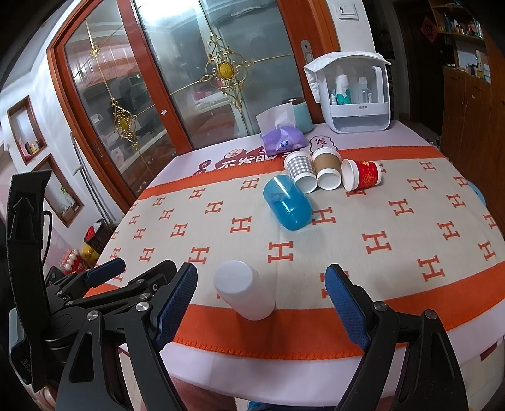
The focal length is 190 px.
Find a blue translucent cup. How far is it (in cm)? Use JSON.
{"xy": [288, 203], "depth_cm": 35.2}
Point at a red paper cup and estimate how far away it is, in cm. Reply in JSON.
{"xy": [358, 174], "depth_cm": 35.9}
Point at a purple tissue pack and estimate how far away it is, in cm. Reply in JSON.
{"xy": [281, 140], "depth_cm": 59.4}
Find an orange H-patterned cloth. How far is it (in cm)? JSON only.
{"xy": [416, 239], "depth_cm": 26.9}
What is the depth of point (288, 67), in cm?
63.4
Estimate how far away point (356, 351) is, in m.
0.189
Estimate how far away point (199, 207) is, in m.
0.523
